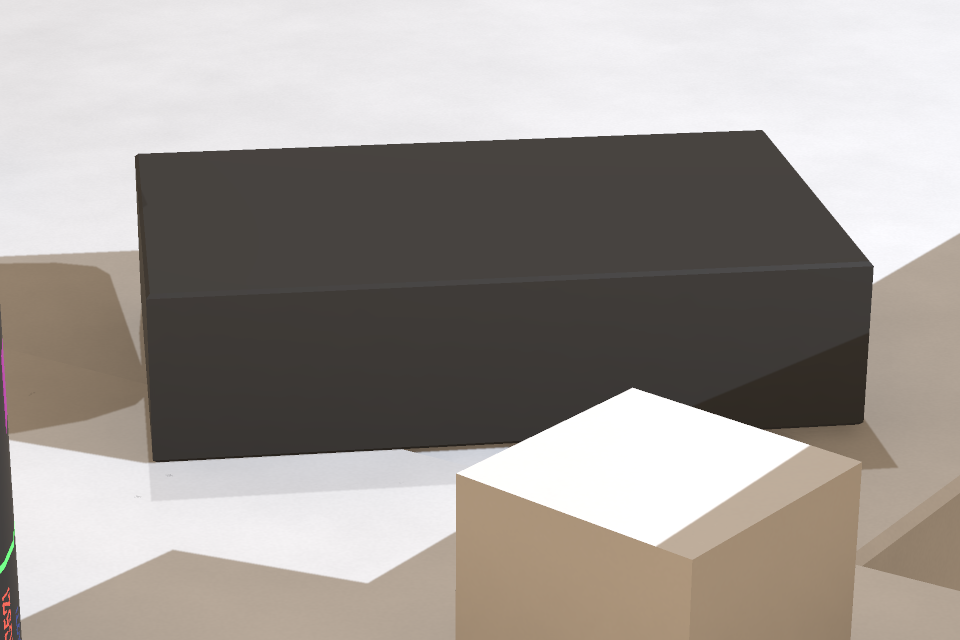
[request] Estimate depth: the box at column 488, row 291. [meters] A rough figure will do. Digits only.
[reply] 0.52
[request] depth of pixel column 619, row 472
[meters] A rough figure will do. Digits only.
[reply] 0.41
[request] How much distance separates the camera from pixel column 215, row 231, in meters? A rough figure will do. Digits only.
[reply] 0.54
